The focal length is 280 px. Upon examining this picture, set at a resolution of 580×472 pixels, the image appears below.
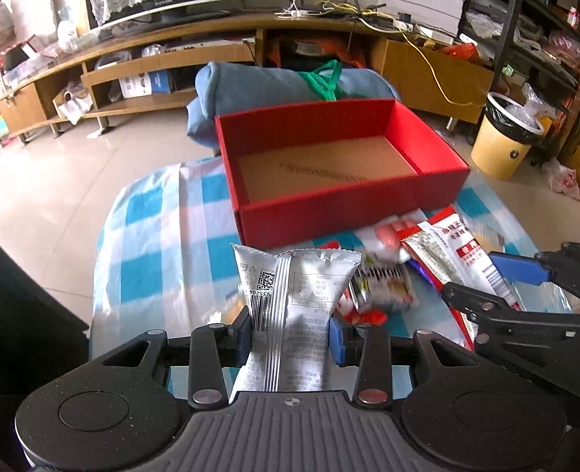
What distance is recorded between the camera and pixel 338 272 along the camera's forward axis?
145mm

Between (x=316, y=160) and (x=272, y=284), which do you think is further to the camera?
(x=316, y=160)

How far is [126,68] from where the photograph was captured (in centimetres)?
74.9

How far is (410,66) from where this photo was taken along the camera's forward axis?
0.740 m

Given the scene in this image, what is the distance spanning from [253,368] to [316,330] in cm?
3.6

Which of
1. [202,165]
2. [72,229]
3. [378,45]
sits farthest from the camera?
[378,45]

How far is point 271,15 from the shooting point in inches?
29.97

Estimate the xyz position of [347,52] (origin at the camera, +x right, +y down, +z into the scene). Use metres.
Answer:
(0.206, -0.668, 0.846)

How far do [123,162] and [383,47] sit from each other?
0.966 m

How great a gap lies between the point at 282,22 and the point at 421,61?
46.3 centimetres

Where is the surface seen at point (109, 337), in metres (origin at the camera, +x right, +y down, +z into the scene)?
(-0.192, 0.105, 0.238)

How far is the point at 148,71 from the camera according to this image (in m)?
0.769

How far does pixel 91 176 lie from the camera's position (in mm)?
808

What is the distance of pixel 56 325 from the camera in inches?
11.12

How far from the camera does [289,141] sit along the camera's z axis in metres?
0.404

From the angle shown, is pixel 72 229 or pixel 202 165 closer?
pixel 202 165

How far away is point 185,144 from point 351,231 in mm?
781

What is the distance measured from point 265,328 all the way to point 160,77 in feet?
3.556

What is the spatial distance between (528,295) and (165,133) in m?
1.134

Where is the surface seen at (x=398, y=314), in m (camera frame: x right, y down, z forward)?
(0.106, 0.077, 0.253)

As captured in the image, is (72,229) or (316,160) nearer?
(316,160)

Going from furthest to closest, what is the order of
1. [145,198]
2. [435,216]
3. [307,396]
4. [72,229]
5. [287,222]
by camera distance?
1. [72,229]
2. [145,198]
3. [287,222]
4. [435,216]
5. [307,396]

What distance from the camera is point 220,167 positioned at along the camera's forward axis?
15.09 inches
